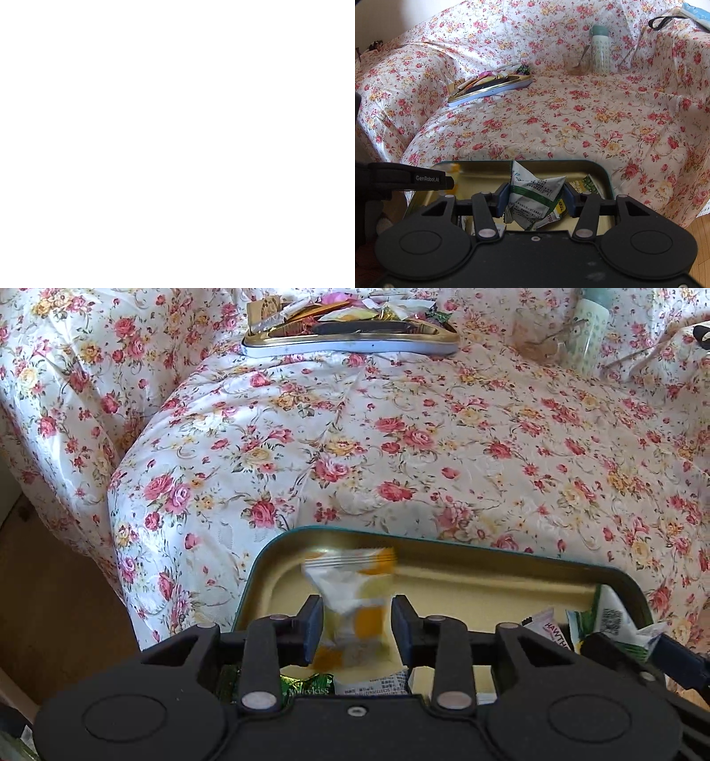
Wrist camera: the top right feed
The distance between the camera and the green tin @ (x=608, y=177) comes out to 21.0 centimetres.
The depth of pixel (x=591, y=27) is 48.1 centimetres.
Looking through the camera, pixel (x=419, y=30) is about 47.9 centimetres away.
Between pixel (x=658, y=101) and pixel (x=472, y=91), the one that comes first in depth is pixel (x=658, y=101).
